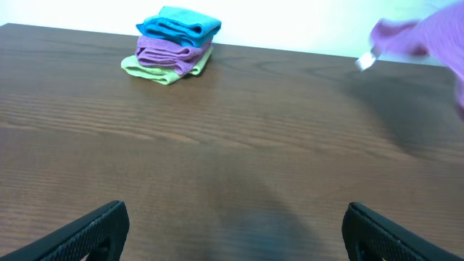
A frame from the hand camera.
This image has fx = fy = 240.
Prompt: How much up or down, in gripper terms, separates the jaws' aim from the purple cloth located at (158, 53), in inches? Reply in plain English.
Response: It's 0.5 in up.

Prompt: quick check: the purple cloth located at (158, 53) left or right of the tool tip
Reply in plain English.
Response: My answer: left.

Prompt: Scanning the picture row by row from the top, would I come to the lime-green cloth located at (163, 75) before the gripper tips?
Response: Yes.

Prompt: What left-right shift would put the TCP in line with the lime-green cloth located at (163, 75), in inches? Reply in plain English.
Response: Something like 4.9 in left.

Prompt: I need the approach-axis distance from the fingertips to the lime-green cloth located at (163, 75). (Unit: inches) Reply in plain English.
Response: Looks like 13.8 in.

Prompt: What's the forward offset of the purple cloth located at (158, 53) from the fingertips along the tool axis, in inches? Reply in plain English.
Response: Around 14.1 in to go.

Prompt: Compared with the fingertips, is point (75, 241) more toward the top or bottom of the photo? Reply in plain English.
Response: Point (75, 241) is nearer the bottom of the photo than the fingertips.

